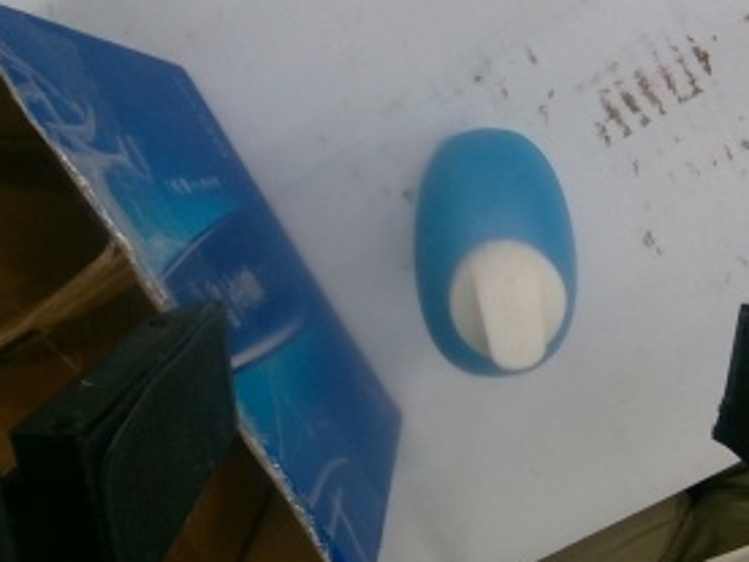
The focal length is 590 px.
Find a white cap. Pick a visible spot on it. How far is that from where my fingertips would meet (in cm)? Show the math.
Where the fingertips would meet: pixel (468, 327), depth ≈ 11.4 cm
White cap: pixel (508, 289), depth ≈ 15.9 cm
Ahead = object depth - fingertip depth = 15.9 - 11.4 = 4.5 cm
Right of the fingertips ≈ 1.5 cm
Down from the fingertips ≈ -0.7 cm
Total distance = √(ahead² + right² + down²) = √(4.5² + 1.5² + (-0.7)²) = 4.8 cm
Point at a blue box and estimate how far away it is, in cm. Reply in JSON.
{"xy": [55, 213], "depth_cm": 32.1}
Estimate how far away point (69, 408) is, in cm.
6.4
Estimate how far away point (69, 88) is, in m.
0.201
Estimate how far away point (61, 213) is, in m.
0.324
